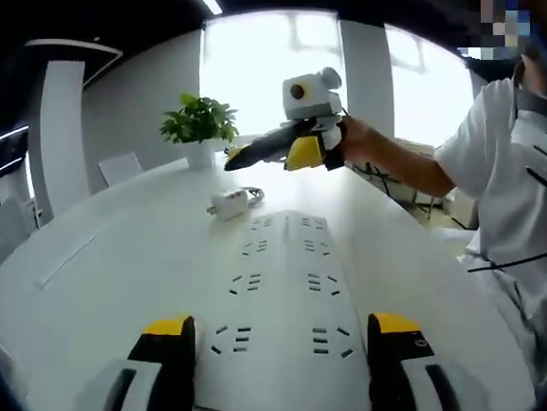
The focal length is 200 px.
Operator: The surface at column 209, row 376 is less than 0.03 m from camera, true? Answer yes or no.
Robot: No.
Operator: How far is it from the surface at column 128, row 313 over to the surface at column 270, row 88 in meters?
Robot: 2.439
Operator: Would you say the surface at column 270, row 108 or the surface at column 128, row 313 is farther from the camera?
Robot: surface at column 270, row 108
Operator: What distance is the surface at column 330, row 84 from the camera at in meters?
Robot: 0.236
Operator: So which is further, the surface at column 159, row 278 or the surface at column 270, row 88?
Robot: surface at column 270, row 88
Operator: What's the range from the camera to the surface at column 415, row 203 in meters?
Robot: 2.279
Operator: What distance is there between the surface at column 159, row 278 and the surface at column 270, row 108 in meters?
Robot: 2.332
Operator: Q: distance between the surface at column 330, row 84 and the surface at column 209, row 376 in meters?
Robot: 0.322
